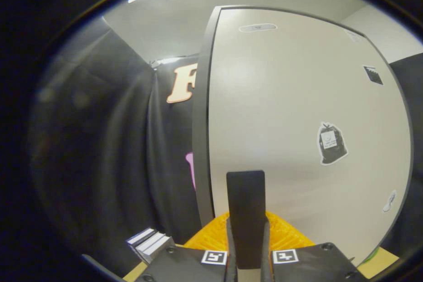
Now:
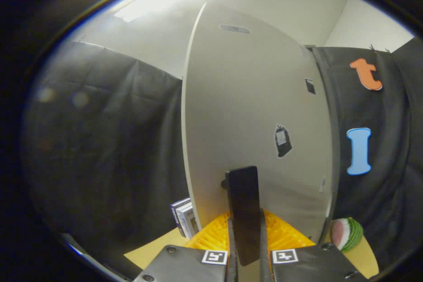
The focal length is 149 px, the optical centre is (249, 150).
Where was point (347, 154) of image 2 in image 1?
hidden
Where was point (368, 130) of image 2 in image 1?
hidden
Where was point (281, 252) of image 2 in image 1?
on the gripper
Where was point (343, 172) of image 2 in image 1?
hidden
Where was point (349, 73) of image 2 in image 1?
hidden
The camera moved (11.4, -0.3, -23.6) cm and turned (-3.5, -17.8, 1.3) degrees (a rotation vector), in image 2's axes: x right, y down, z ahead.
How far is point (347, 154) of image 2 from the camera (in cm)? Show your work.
Same point in image 1: hidden, so can't triangulate
Depth by eye ≈ 71.4 cm
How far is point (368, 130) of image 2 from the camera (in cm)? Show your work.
Same point in image 1: hidden, so can't triangulate
Depth by eye ≈ 64.0 cm
